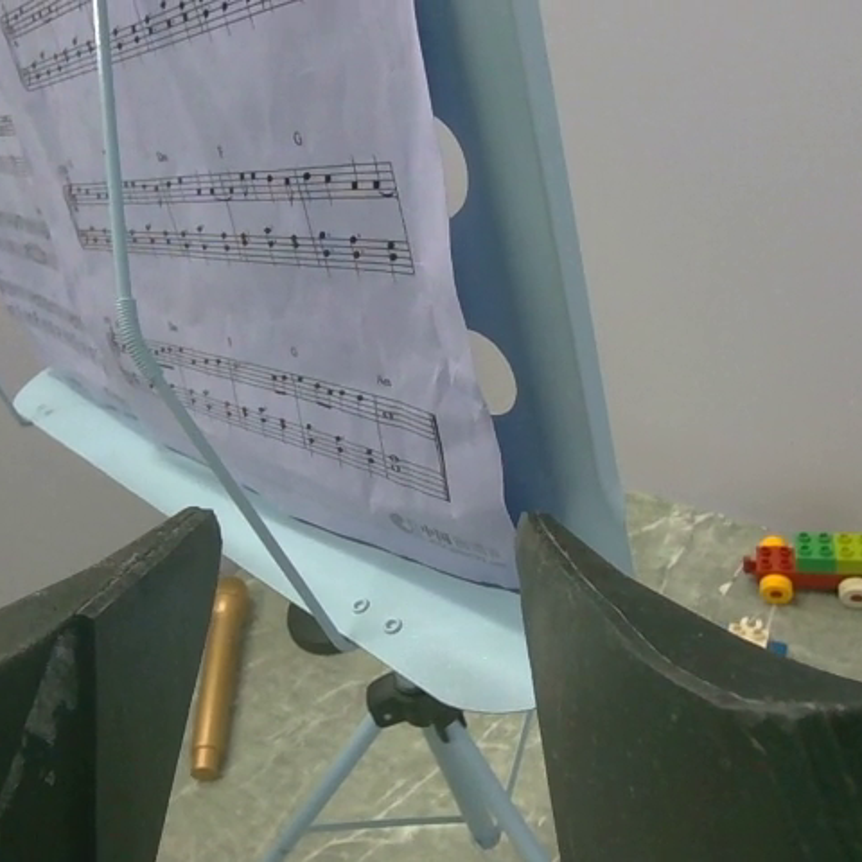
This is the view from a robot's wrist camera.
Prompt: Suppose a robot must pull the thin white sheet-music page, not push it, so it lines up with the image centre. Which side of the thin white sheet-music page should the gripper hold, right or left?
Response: right

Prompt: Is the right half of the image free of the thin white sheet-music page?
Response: yes

